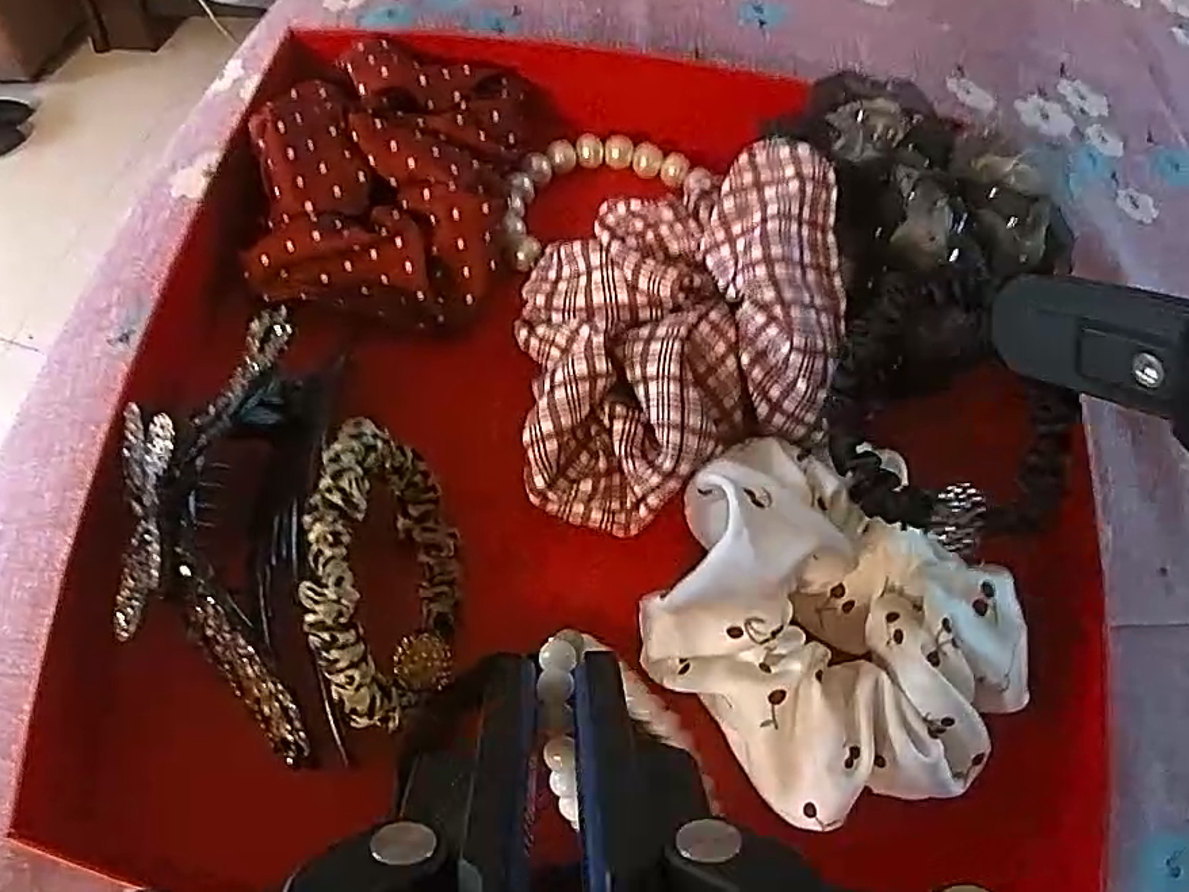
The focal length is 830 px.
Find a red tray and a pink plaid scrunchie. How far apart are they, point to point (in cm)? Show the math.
Red tray: at (152, 783), depth ≈ 16.8 cm
Pink plaid scrunchie: at (685, 330), depth ≈ 17.6 cm
Gap across the image ≈ 16.0 cm
Depth gap = 17.6 − 16.8 = 0.8 cm
Straight-line distance = √(gap across the image² + depth gap²) = √(16.0² + 0.8²) = 16.0 cm
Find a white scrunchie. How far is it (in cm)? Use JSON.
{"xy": [799, 581], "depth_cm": 16.2}
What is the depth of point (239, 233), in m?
0.209
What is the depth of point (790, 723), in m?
0.156
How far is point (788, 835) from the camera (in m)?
0.167
